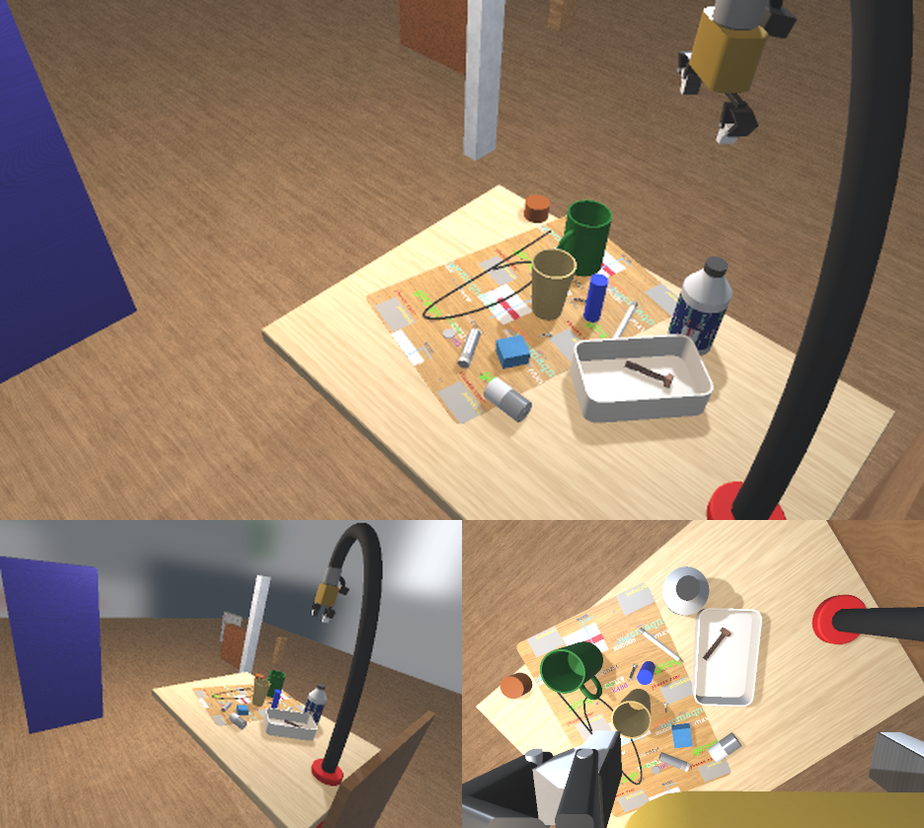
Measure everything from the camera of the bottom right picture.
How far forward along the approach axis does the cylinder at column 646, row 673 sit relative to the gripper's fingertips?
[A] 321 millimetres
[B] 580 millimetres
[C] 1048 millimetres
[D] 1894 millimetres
A
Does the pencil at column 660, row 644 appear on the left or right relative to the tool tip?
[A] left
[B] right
A
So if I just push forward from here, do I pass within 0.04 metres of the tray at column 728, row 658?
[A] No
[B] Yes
A
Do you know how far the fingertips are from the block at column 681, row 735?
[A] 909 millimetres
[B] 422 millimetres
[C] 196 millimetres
B
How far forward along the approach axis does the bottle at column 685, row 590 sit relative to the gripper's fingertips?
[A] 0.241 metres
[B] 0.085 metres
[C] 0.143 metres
A
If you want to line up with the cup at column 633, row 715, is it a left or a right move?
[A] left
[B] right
A
